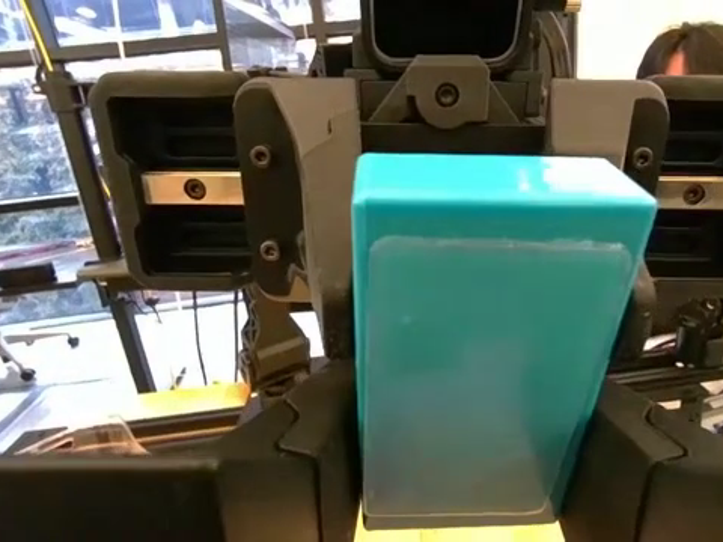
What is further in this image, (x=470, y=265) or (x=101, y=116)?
(x=101, y=116)

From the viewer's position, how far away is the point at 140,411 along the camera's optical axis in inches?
30.58

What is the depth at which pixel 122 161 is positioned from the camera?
0.135 m

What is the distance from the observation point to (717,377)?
2.117ft

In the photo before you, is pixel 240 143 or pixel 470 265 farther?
pixel 240 143

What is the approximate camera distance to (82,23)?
120.30 inches

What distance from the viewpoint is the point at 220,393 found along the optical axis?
79.9 centimetres

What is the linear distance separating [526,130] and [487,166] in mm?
74

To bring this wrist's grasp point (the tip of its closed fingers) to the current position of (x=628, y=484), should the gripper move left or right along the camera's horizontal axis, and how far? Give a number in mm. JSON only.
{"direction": "right", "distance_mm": 18}

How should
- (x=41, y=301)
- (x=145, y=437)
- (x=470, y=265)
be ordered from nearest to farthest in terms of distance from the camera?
1. (x=470, y=265)
2. (x=145, y=437)
3. (x=41, y=301)

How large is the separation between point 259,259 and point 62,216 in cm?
381.3

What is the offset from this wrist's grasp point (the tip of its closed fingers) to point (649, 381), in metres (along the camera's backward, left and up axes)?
(-0.540, -0.386, -0.136)

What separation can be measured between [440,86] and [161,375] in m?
2.535

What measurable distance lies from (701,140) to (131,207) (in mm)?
162

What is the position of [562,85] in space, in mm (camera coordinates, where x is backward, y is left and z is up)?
(-113, -48, 44)

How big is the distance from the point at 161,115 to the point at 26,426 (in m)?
2.842

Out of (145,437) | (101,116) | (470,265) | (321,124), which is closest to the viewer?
(470,265)

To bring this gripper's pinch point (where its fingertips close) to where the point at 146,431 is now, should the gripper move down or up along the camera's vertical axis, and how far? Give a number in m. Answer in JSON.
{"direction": "down", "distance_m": 0.210}

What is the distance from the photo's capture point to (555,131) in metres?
0.110

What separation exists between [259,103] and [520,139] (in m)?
0.068

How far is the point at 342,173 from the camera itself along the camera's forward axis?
10.2 cm

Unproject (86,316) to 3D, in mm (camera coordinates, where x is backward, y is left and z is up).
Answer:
(-3458, 1856, -313)

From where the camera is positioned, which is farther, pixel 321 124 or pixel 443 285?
pixel 321 124

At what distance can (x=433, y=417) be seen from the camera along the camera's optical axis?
0.238 ft

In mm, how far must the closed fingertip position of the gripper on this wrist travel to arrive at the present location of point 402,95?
74

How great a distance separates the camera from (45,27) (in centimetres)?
303.9

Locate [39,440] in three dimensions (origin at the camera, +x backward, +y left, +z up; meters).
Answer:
(-0.730, 0.457, -0.242)
